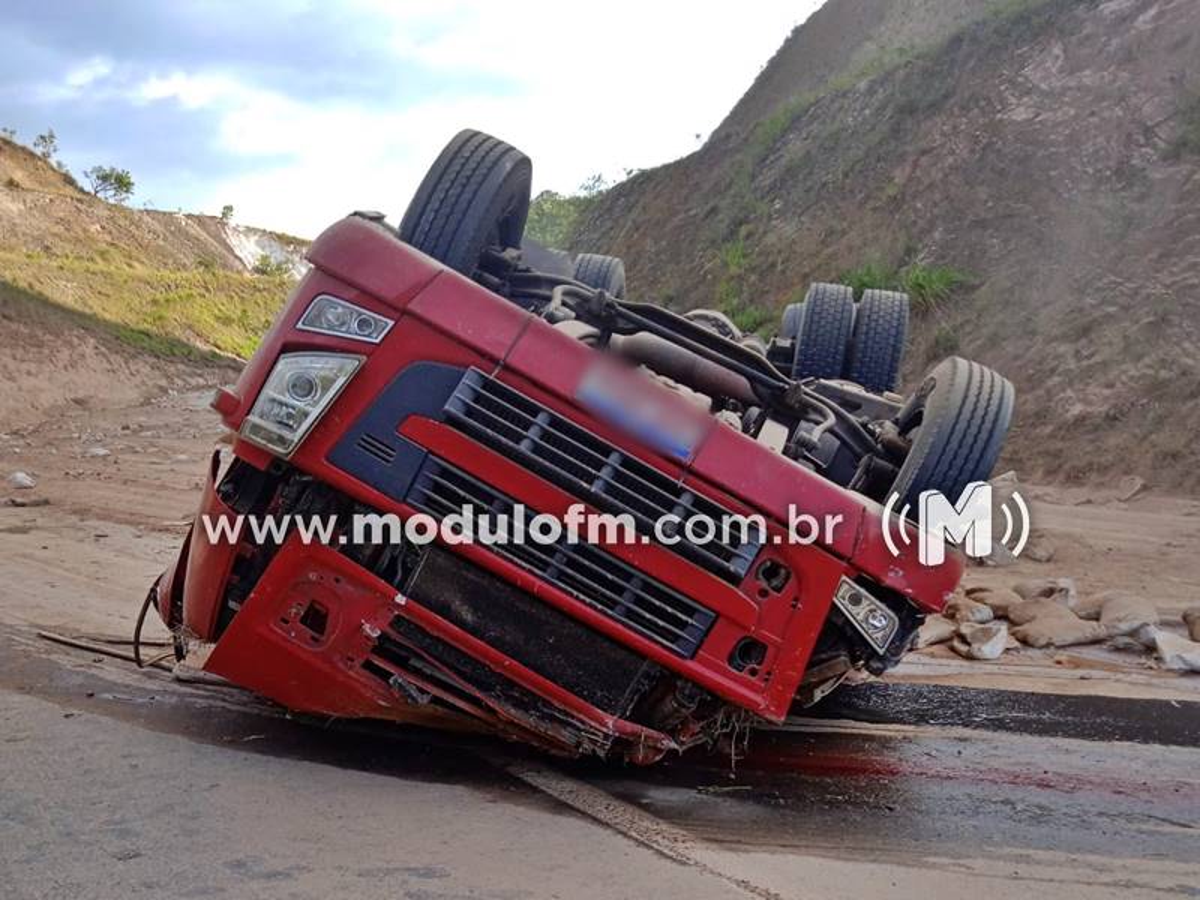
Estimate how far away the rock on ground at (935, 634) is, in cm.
641.4
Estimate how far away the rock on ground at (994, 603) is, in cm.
702.7
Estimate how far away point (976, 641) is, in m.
6.211
